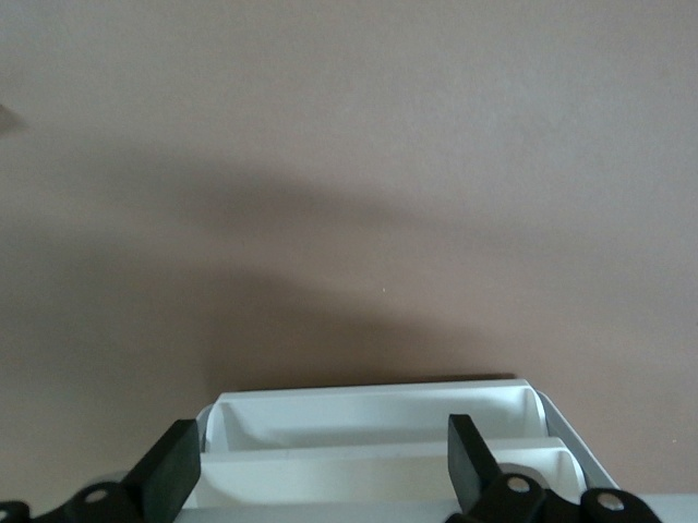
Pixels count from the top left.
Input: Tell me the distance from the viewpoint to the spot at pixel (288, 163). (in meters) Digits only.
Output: 0.307
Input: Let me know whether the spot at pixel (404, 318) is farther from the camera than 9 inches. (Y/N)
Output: Y
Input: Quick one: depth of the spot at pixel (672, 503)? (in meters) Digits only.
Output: 0.144
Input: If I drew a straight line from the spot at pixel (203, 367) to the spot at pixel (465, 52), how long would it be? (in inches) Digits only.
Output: 12.3
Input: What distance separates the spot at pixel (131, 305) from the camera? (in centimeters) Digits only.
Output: 33.7
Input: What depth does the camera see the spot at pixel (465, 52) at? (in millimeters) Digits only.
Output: 286
